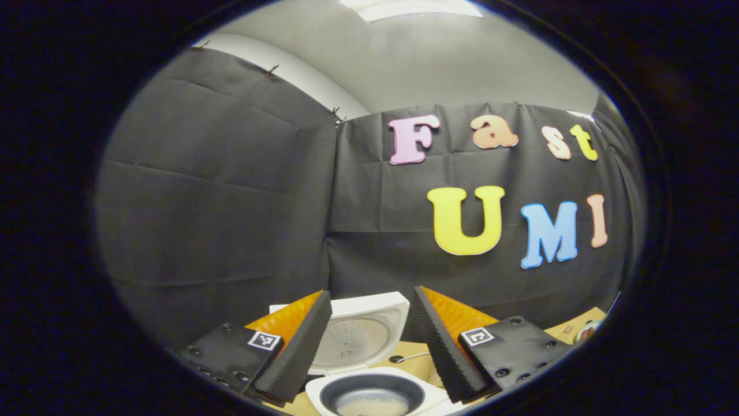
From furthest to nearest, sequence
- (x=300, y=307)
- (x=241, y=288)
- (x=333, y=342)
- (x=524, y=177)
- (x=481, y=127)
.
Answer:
(x=481, y=127), (x=524, y=177), (x=241, y=288), (x=333, y=342), (x=300, y=307)

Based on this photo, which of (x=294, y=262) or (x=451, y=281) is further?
(x=294, y=262)

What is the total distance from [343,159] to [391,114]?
0.466 metres

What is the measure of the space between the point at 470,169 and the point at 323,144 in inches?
33.37

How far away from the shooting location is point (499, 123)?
28.08 inches

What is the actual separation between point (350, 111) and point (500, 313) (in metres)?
2.972

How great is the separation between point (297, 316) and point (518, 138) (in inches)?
43.19

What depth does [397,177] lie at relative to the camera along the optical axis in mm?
914

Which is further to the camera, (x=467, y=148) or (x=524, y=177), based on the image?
(x=467, y=148)

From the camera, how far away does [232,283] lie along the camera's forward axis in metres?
0.501

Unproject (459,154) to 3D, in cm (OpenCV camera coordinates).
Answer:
(43.7, -31.0, 79.7)

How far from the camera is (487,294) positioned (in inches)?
23.58

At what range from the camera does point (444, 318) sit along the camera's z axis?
90 mm

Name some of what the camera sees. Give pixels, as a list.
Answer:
- white rice cooker (369, 388)

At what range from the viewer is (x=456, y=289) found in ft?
2.173

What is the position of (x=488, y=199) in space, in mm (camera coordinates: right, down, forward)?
(510, -54, 688)

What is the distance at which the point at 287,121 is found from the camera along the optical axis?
0.791 metres

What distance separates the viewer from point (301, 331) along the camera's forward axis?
80mm
